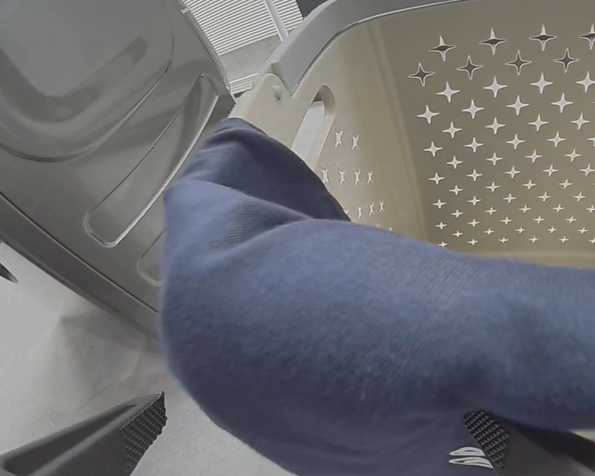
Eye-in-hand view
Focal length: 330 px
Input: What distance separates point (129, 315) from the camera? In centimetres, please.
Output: 34.2 cm.
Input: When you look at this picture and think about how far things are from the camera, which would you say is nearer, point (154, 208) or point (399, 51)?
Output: Point (399, 51).
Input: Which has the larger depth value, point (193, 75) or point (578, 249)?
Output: Point (193, 75).
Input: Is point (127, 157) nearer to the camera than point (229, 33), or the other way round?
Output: Point (127, 157).
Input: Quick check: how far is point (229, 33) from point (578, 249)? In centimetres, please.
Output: 93.6 cm.
